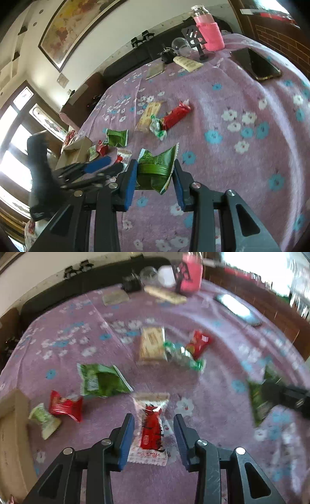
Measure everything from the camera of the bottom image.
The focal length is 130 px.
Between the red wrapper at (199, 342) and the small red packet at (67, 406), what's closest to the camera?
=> The small red packet.
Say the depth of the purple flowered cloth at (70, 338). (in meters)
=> 0.237 meters.
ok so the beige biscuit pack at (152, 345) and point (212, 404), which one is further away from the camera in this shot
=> The beige biscuit pack at (152, 345).
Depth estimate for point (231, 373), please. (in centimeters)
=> 17.1 centimeters.
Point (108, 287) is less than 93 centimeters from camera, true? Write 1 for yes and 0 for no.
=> 1
